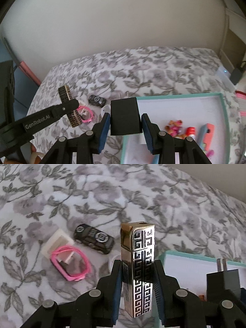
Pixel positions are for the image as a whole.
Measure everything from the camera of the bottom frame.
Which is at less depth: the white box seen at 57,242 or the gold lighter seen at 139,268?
gold lighter
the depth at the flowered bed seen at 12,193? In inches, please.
10.1
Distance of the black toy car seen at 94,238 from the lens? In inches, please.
9.6
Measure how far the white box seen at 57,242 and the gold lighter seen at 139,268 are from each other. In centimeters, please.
16.4
